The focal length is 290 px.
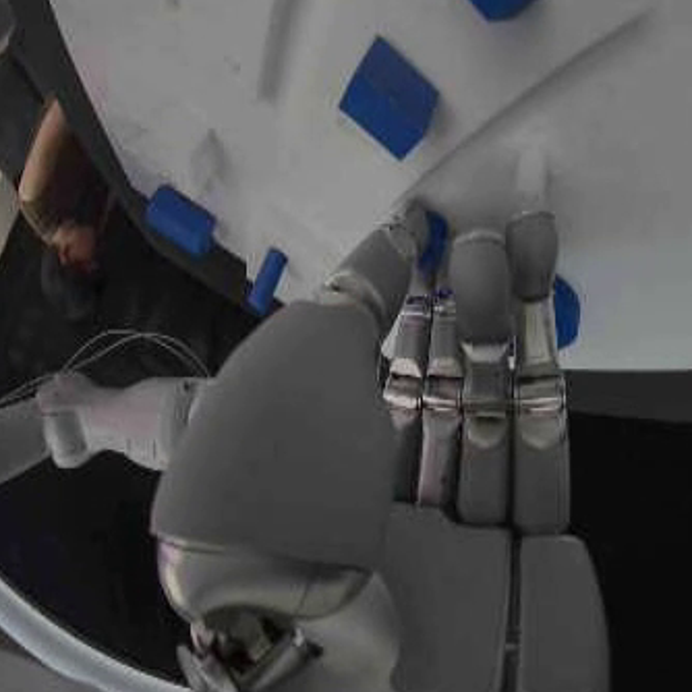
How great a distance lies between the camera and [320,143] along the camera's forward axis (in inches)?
3.94

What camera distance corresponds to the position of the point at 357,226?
13.8 cm

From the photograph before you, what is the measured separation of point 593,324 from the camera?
4.32 inches

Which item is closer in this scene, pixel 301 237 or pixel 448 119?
pixel 448 119

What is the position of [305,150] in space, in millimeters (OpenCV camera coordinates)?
(-17, -65, 106)

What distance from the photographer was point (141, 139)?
5.66 inches

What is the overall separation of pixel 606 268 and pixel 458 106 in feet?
0.267

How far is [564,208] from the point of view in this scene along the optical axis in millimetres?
75

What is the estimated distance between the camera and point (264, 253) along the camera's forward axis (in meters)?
0.214

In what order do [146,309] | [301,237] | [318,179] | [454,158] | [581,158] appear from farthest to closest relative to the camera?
1. [146,309]
2. [301,237]
3. [318,179]
4. [454,158]
5. [581,158]

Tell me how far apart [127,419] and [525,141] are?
0.438m

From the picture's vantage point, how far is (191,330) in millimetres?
840

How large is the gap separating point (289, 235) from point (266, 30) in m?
0.111

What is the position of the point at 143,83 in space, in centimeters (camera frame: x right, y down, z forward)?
(-10.3, -10.4, 9.8)

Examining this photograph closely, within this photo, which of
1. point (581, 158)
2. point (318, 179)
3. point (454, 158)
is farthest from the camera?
point (318, 179)

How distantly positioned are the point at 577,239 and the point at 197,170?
18.8 cm

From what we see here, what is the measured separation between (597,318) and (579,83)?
9.9 centimetres

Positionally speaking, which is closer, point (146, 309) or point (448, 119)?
point (448, 119)

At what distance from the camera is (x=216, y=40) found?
0.234 feet

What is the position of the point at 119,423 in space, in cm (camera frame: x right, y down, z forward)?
(-30.6, 8.5, 30.7)

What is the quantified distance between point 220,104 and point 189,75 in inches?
0.70

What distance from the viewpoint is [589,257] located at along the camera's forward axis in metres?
0.083
